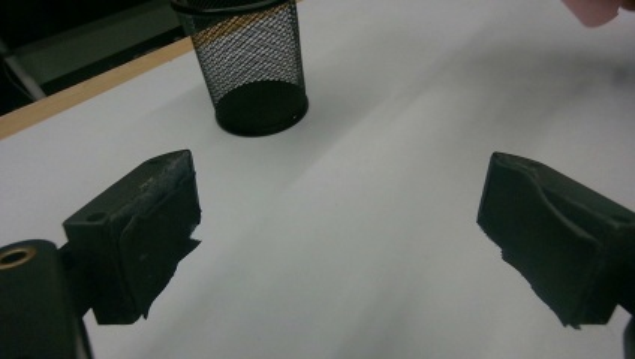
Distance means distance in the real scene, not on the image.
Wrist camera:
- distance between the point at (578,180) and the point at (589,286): 7.2 inches
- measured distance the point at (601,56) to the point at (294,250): 14.2 inches
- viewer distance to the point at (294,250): 7.3 inches
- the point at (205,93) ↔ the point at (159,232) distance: 10.9 inches
